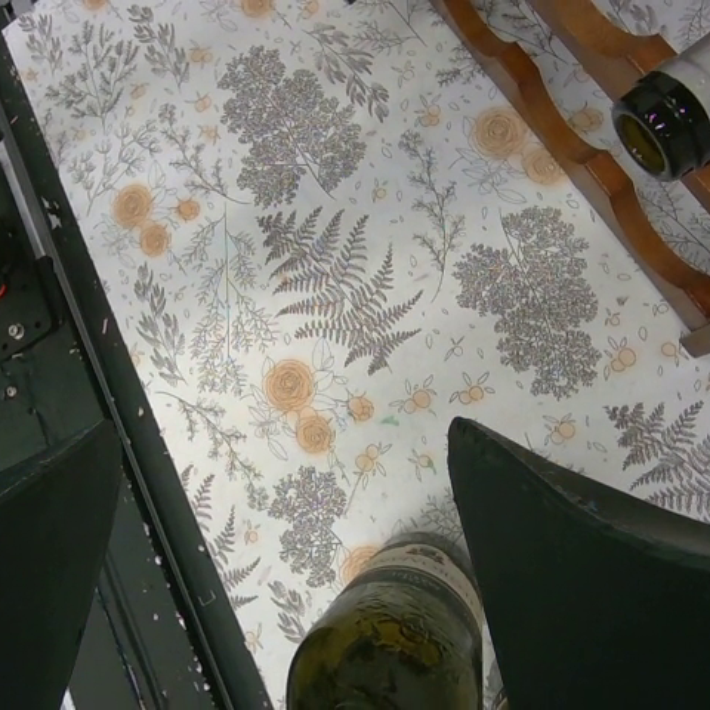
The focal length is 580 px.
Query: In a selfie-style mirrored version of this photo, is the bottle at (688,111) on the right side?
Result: No.
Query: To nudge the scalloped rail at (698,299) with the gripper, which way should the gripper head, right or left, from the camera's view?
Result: Right.
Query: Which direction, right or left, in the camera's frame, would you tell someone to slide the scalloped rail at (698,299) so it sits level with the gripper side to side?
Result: Left.
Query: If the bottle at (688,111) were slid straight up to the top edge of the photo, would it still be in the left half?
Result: No.
